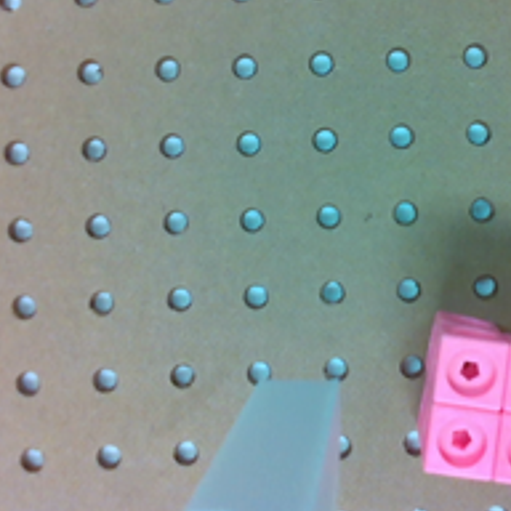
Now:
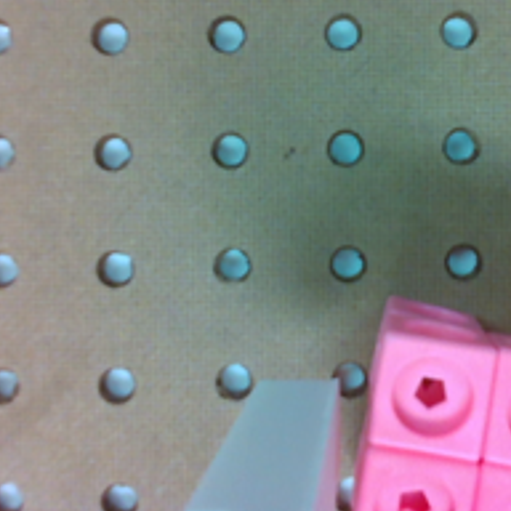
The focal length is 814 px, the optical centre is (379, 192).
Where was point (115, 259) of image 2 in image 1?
[255, 290]
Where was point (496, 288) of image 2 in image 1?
[508, 304]
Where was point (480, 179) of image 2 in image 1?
[495, 231]
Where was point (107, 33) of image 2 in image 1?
[246, 140]
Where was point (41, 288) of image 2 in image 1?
[207, 311]
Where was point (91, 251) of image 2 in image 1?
[240, 285]
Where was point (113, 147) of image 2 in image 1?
[251, 216]
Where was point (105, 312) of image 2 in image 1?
[249, 325]
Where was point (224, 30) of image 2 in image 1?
[322, 136]
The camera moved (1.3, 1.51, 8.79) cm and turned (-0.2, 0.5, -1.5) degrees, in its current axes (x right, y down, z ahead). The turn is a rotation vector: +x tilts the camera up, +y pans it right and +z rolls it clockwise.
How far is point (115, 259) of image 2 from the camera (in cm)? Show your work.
Same point in image 1: (255, 290)
Lens distortion: small
Corrected for the turn = (255, 290) rotated by (0.2, -0.5, 1.5) degrees = (245, 284)
Disparity in x = 245 - 115 = 130 px
Pixels from centre = 245 - 379 = -134 px
Depth = (focal length × move right - pixels from centre × move ahead) / disparity = (814 × 1.3 - (-134) × 8.79) / 130 = (1058.2 - (-1177.86)) / 130 = 2236.06 / 130 = 17.2 cm
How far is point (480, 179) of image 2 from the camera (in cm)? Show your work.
Same point in image 1: (495, 231)
Lens distortion: small
Corrected for the turn = (495, 231) rotated by (0.2, -0.5, 1.5) degrees = (487, 231)
Disparity in y = 231 - 179 = 52 px
Pixels from centre = 231 - 192 = 39 px
Depth = (focal length × move down - pixels from centre × move ahead) / disparity = (814 × 1.51 - 39 × 8.79) / 52 = (1229.14 - 342.81) / 52 = 886.33 / 52 = 17.0 cm
